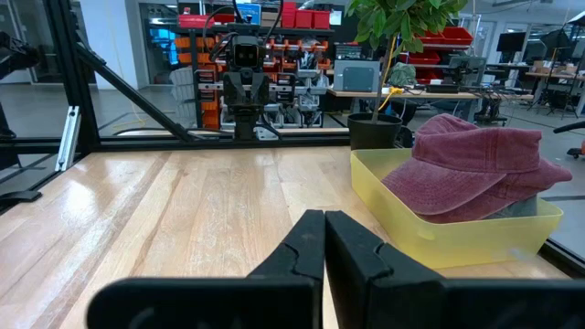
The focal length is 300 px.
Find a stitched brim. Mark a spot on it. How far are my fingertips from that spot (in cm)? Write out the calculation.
Where the fingertips would meet: pixel (323, 217), depth ≈ 10.9 cm
Stitched brim: pixel (433, 188), depth ≈ 38.4 cm
Ahead = object depth − fingertip depth = 38.4 − 10.9 = 27.5 cm
Right of the fingertips ≈ 17.0 cm
Down from the fingertips ≈ 1.0 cm
Total distance = √(ahead² + right² + down²) = √(27.5² + 17.0² + 1.0²) = 32.3 cm
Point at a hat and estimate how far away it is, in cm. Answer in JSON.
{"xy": [470, 158], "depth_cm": 37.1}
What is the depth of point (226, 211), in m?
0.458
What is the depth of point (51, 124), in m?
2.916
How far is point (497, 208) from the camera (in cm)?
37.4
